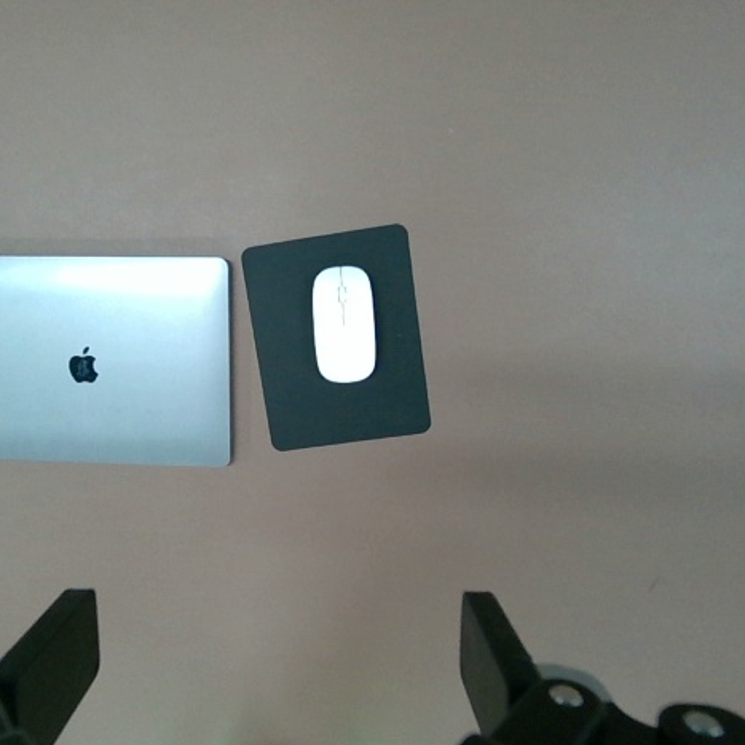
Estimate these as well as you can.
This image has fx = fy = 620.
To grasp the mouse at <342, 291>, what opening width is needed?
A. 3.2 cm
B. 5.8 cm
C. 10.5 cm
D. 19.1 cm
B
